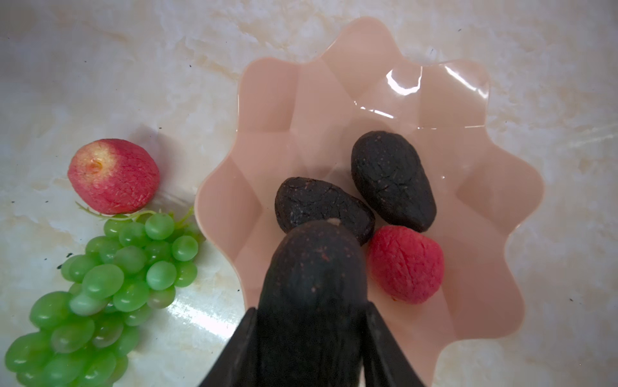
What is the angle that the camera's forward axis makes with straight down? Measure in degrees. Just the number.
10
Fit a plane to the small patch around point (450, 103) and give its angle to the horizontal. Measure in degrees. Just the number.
52
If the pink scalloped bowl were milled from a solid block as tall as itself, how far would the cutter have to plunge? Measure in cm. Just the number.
6.2
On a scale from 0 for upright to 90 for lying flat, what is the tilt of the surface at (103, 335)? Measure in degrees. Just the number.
49
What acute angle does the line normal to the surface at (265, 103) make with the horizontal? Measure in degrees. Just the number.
40
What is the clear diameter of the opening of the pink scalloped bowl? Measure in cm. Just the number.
23.2
